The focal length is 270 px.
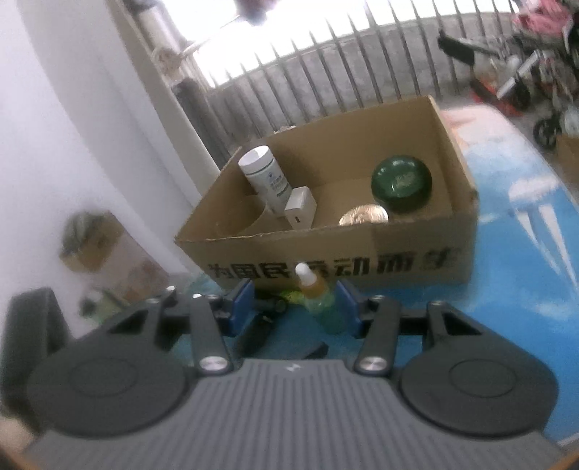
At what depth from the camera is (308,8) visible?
145.8cm

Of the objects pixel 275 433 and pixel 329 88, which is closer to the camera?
pixel 275 433

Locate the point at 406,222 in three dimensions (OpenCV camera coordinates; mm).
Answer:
(82, -1, 184)

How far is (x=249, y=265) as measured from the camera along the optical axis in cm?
28.9

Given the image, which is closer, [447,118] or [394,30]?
[447,118]

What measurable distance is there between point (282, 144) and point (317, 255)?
254mm

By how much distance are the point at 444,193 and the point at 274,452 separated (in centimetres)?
37.7

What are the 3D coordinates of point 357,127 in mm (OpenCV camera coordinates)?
(95, -144, 379)

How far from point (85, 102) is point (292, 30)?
4.911ft

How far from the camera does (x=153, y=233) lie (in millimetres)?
1140

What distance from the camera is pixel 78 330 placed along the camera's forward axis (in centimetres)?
115.0

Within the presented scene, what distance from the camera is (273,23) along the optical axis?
1601mm

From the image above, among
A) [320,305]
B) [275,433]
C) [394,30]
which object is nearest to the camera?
[275,433]

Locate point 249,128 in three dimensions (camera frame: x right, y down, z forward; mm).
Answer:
(-398, -865, 2333)

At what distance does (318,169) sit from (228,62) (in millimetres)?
2019

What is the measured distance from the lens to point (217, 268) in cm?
31.9

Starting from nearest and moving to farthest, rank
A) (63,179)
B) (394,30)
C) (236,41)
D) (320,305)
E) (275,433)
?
(275,433) → (320,305) → (63,179) → (394,30) → (236,41)

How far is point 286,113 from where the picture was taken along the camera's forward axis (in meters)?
2.145

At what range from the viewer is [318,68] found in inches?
70.94

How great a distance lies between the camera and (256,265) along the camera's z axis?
285 millimetres

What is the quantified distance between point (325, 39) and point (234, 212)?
1.812 meters

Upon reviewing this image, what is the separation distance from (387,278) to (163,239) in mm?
1166

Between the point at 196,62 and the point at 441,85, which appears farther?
the point at 196,62
